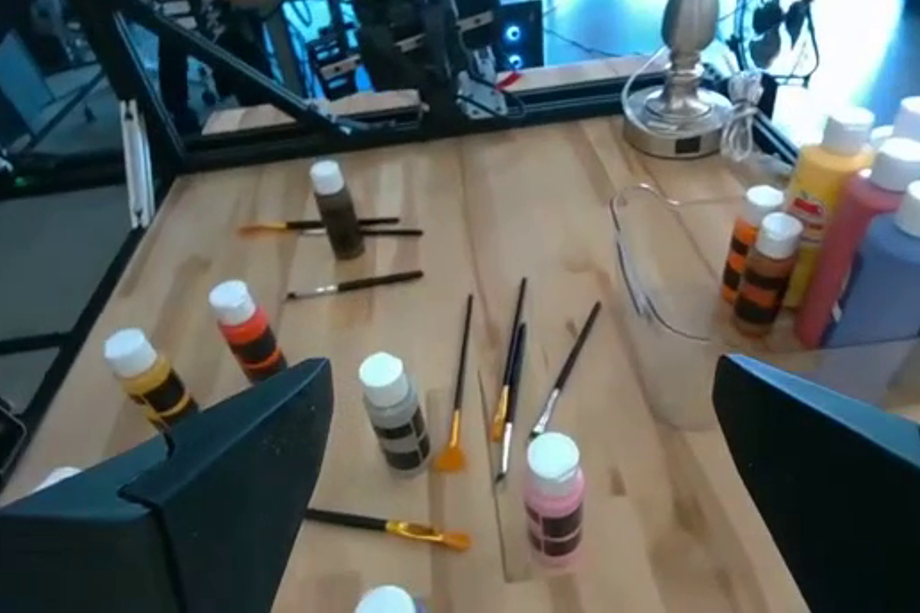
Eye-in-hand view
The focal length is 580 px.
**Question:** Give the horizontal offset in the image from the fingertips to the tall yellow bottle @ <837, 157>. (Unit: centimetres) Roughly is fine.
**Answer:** 23 cm right, roughly.

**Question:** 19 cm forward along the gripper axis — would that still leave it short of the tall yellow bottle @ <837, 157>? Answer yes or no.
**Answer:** yes

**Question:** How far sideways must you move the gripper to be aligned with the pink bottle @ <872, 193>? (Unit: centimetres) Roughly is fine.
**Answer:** About 24 cm right, I think.

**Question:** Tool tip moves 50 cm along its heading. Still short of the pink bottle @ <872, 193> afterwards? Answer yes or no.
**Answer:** no

